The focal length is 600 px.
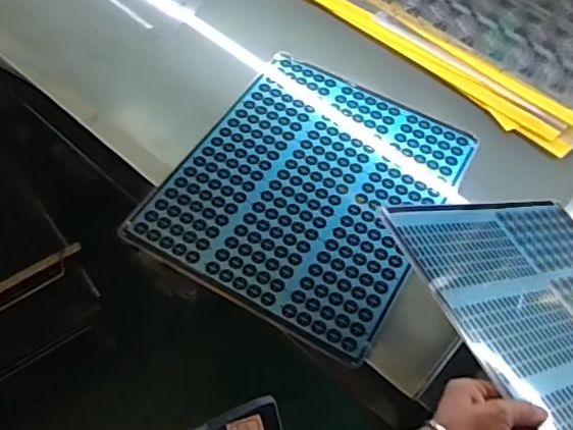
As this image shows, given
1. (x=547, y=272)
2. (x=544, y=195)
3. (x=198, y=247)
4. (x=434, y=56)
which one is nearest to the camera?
(x=547, y=272)

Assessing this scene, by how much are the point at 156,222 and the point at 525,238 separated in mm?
457

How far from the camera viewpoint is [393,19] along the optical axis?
102.0 centimetres

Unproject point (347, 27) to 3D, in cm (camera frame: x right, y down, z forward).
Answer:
(10.6, -32.8, 104.4)

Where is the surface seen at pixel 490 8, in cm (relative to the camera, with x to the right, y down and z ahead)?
(35.8, -36.2, 104.9)

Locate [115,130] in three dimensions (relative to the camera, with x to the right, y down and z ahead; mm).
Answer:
(-245, -121, 858)

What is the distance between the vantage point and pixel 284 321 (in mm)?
711

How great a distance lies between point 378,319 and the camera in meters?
0.713

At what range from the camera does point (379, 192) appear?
82.2 cm

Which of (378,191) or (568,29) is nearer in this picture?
(378,191)

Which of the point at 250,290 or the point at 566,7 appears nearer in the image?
the point at 250,290

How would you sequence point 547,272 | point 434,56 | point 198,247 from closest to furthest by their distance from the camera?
point 547,272 → point 198,247 → point 434,56

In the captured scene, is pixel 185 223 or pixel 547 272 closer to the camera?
pixel 547 272

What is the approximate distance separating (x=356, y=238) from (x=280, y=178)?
0.136 m

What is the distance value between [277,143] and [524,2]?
1.811 feet

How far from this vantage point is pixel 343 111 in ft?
3.002

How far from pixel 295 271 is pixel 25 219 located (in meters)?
0.808

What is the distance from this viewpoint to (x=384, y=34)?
39.70 inches

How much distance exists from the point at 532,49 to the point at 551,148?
212mm

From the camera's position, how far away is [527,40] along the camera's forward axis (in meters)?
1.011

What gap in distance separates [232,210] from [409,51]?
1.414ft

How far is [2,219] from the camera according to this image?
4.143 feet

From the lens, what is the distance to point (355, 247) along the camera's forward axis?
30.36 inches
